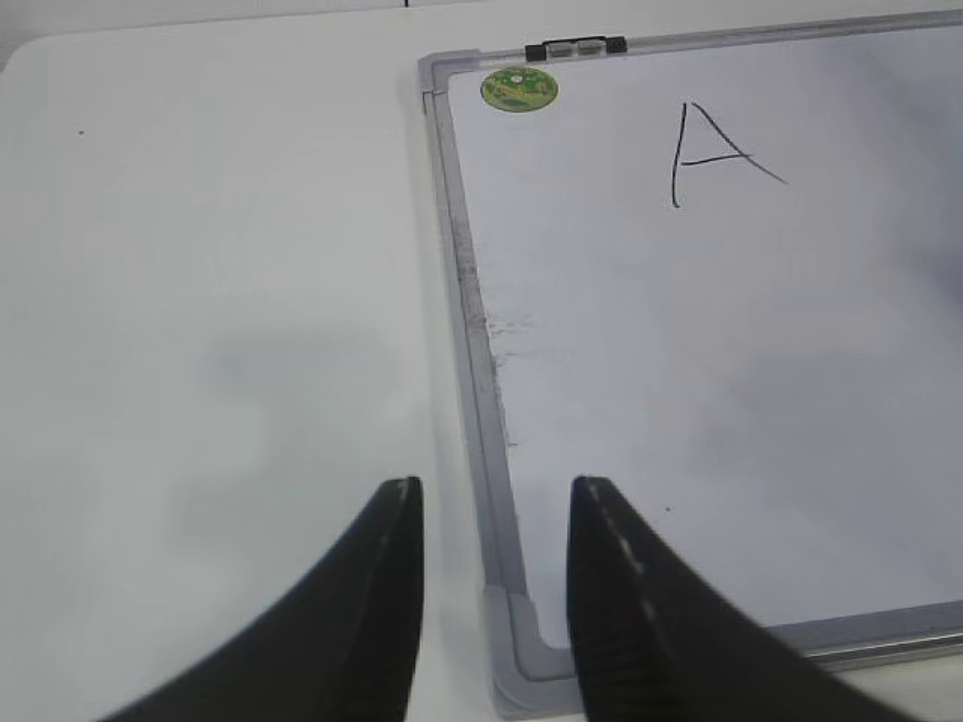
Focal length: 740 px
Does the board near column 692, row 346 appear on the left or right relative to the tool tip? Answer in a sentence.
The board near column 692, row 346 lies to the gripper's right.
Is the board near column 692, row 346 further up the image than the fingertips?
Yes.
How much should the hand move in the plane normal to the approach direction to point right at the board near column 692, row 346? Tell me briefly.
You'd move 4.1 in to the right and 2.6 in down.
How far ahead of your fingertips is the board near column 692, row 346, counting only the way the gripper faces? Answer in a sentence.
The forward distance from the fingertips along the gripper's pointing direction to the board near column 692, row 346 is 10.1 in.
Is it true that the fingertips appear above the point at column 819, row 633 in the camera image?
Yes.
